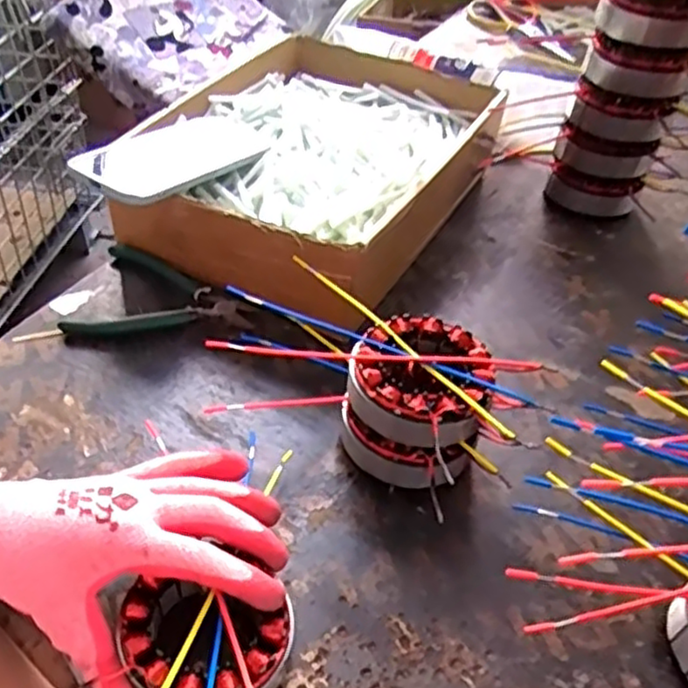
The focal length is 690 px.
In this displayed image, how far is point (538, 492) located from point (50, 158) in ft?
3.988

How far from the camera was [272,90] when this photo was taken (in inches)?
27.32

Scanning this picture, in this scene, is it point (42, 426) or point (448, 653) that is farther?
point (42, 426)

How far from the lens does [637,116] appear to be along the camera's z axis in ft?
2.060

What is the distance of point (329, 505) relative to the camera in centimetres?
43.5

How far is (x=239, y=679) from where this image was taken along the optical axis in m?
0.313

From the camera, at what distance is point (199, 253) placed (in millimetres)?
550

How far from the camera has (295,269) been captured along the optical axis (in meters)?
0.519

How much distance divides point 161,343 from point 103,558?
24.3cm

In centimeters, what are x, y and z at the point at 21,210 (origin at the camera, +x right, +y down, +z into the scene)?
(-65.1, -26.5, 133.6)

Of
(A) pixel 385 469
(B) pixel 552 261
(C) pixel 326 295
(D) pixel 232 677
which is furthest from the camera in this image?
(B) pixel 552 261

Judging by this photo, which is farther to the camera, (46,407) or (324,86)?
(324,86)

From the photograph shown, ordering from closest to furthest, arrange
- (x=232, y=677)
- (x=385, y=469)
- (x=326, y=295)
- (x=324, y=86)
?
(x=232, y=677) < (x=385, y=469) < (x=326, y=295) < (x=324, y=86)

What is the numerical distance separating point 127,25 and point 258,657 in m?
1.163

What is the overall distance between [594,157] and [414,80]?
19.1cm

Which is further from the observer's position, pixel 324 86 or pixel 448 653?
pixel 324 86

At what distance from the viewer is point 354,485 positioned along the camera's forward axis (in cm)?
44.6

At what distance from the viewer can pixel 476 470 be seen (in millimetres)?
462

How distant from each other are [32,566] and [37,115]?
1.180m

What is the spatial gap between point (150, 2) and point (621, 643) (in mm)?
1233

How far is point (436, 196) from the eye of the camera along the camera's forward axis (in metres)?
0.590

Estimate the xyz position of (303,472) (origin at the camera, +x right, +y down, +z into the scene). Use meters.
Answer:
(-0.028, 0.085, 0.447)

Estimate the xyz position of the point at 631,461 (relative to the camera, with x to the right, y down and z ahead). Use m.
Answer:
(0.188, 0.080, 0.484)
